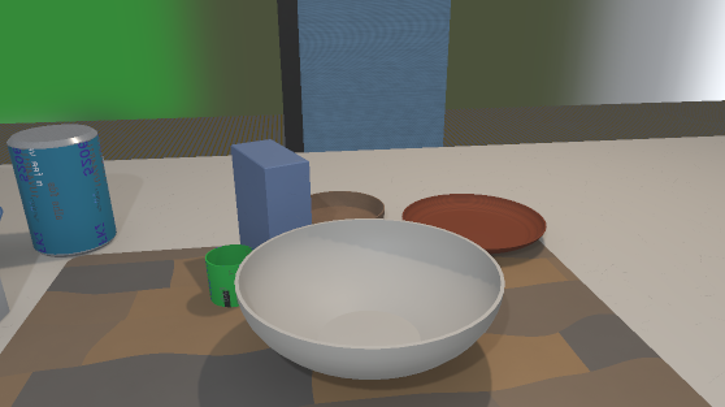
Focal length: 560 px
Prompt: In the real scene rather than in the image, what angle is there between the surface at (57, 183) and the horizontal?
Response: Approx. 90 degrees.

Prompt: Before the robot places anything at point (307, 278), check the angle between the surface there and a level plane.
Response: Approx. 42 degrees.

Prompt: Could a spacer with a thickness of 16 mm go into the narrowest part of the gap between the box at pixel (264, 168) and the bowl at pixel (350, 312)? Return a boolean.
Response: True

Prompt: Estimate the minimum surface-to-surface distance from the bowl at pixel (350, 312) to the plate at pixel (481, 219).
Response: Approx. 64 mm.

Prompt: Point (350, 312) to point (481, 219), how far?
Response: Approx. 225 mm.

